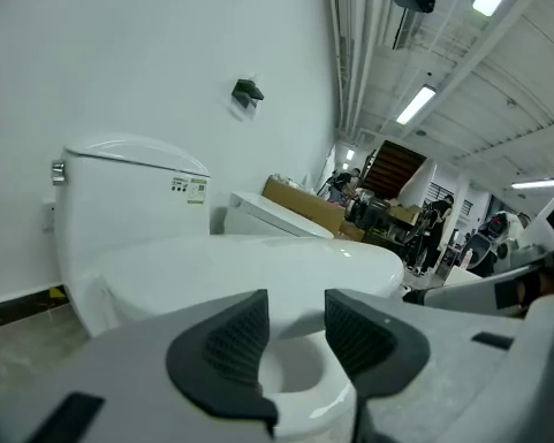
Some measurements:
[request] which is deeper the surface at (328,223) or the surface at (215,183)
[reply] That would be the surface at (328,223).
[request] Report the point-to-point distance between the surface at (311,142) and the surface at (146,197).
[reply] Roughly 8.7 feet.
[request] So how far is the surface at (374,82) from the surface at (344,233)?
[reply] That's roughly 10.8 feet.
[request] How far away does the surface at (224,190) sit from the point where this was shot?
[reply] About 3.8 feet.
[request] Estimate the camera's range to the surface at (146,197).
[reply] Maybe 1.2 feet.
